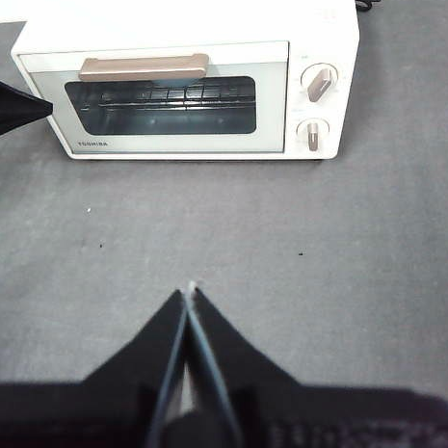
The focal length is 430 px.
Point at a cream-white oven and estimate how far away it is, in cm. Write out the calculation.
Position in the image: (237, 76)
Edges: (23, 74), (352, 72)
Apparent size = √((352 - 23)² + (74 - 72)²) = 329 px
Physical size ≈ 35.4 cm
Distance = focal length · physical size / apparent size = 430 · 35.4 / 329 = 46.3 cm
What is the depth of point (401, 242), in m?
0.510
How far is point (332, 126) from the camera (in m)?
0.508
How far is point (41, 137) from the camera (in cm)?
67.4
